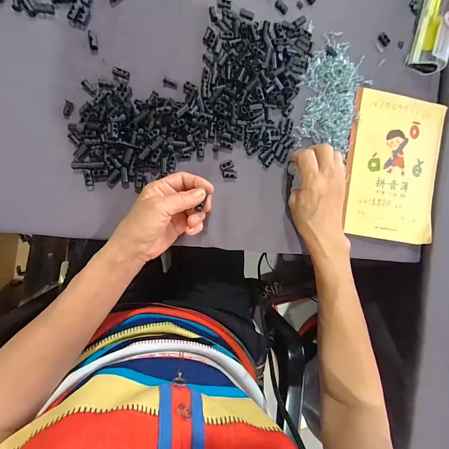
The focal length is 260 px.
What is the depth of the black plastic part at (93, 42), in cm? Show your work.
Endpoints: (91, 30), (94, 52)
Physical size ≈ 2.6 cm
Size in pixels = √((94 - 91)² + (52 - 30)²) = 22 px
Distance = focal length × physical size / size in pixels = 260 × 2.6 / 22 = 30.7 cm
